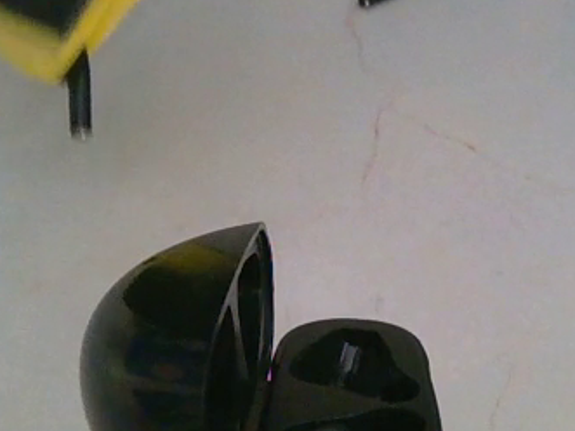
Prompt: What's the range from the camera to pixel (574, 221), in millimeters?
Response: 228

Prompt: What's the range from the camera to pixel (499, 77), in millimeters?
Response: 269

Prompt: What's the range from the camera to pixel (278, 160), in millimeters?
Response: 233

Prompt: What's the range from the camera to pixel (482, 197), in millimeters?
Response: 231

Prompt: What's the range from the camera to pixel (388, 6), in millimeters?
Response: 289

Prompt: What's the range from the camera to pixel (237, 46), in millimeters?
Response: 265

